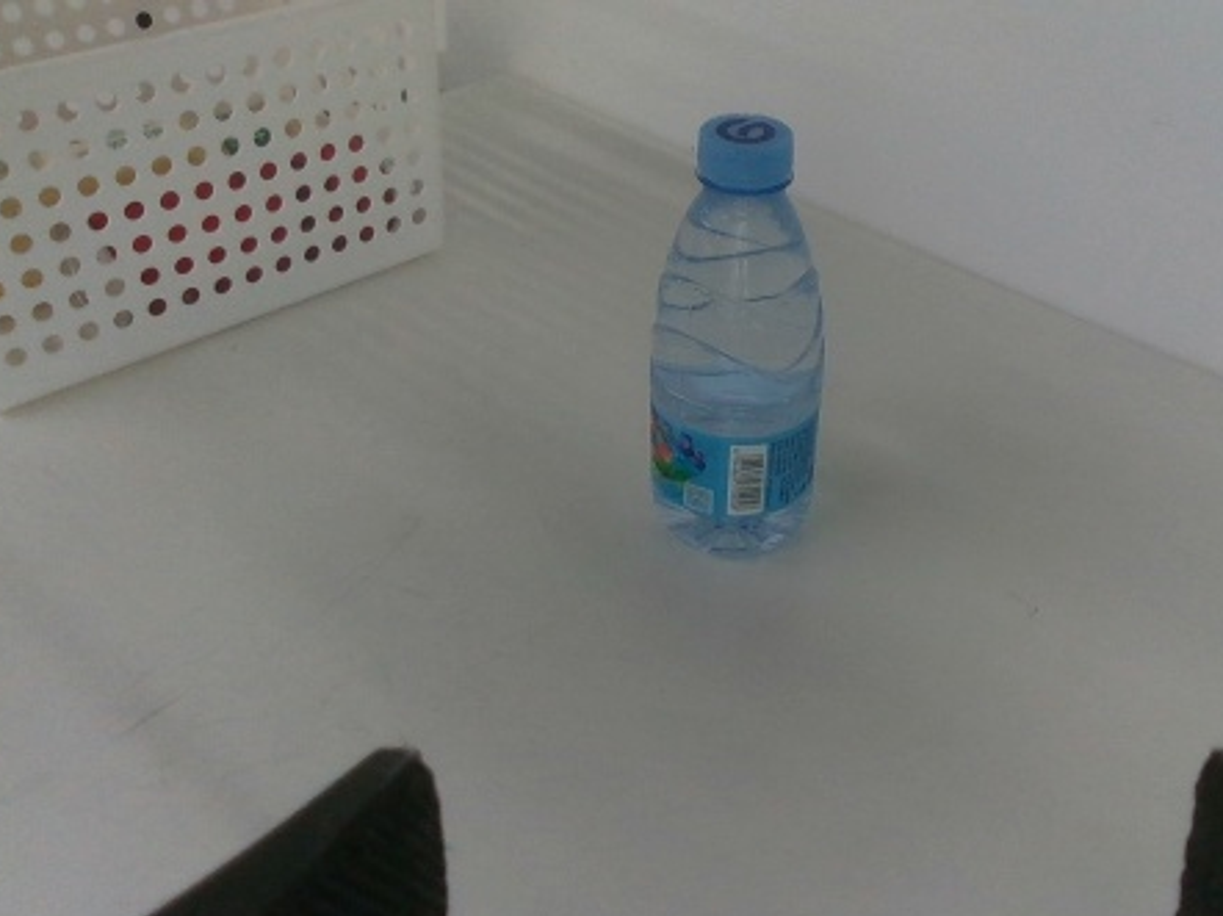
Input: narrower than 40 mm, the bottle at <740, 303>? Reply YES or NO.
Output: NO
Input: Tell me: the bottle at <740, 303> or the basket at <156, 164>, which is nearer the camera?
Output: bottle
